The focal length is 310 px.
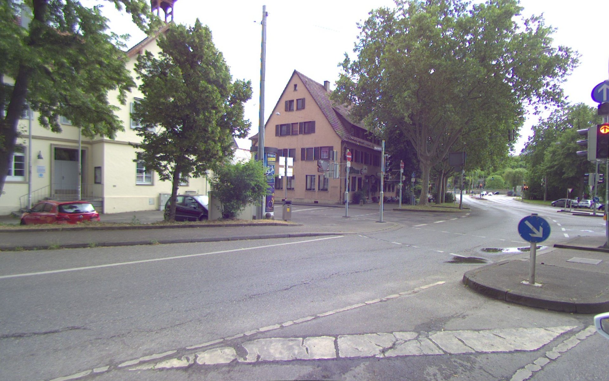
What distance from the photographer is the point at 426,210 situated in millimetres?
24965

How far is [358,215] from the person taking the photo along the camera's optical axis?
1876 centimetres

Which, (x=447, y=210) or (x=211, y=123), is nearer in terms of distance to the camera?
(x=211, y=123)

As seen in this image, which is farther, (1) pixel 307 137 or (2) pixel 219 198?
(1) pixel 307 137

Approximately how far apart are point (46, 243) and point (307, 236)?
6598 mm

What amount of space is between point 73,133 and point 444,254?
78.3 ft

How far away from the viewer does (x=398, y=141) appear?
33462 millimetres

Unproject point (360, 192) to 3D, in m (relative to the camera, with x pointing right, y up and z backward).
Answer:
(5.91, 0.03, -34.65)

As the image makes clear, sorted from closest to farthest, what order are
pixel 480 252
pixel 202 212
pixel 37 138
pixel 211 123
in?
1. pixel 480 252
2. pixel 211 123
3. pixel 202 212
4. pixel 37 138

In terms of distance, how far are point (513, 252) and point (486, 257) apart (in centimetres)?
126

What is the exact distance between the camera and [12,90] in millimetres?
10282

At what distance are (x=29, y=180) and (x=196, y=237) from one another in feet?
58.9

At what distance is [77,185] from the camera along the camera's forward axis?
62.8ft

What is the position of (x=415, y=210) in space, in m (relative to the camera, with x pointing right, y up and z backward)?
(8.55, -1.32, -24.47)

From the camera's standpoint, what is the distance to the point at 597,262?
22.3ft

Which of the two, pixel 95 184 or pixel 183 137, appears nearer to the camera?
pixel 183 137

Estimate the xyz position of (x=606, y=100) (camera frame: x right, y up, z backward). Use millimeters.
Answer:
(8015, 2360, -8354)

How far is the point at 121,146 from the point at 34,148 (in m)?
4.81

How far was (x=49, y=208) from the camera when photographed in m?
12.2

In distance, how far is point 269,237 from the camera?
9365mm

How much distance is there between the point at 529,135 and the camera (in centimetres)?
7779

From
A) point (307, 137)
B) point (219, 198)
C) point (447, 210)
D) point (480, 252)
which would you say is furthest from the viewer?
point (307, 137)

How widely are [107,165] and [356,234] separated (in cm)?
1801
